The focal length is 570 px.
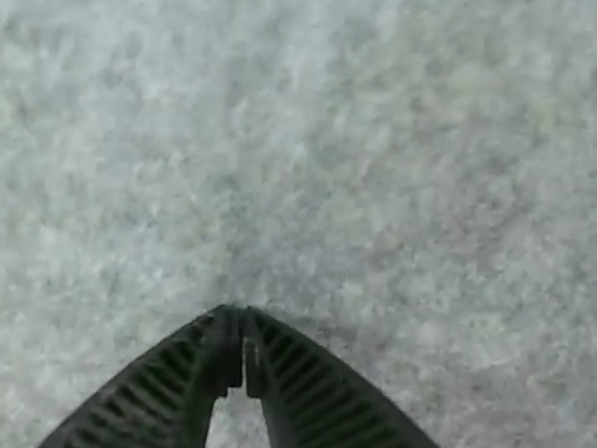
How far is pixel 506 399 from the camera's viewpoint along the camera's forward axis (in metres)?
0.129

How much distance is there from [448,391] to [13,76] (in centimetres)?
10.8

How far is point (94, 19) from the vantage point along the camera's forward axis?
102 mm

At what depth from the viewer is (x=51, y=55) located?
10.3cm

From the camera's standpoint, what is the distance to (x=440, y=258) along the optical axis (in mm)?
120

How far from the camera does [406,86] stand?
0.111 m

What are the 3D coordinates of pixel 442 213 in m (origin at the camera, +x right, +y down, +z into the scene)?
(0.029, -0.002, 0.117)

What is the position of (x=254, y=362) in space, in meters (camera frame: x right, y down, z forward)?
(-0.009, 0.027, 0.111)

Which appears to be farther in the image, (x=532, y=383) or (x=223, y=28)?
(x=532, y=383)

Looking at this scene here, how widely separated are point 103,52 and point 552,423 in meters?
0.123

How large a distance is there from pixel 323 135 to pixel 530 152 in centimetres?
4.1

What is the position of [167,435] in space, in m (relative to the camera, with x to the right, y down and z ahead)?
(-0.021, 0.034, 0.090)

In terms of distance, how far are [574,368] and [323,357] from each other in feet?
0.196

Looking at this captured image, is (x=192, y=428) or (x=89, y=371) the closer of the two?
(x=192, y=428)

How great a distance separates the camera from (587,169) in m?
0.118

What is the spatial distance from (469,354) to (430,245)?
2.7 cm

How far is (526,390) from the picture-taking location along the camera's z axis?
129 millimetres

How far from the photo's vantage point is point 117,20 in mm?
102

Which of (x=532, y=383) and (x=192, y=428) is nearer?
(x=192, y=428)

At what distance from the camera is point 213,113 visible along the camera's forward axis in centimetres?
10.8
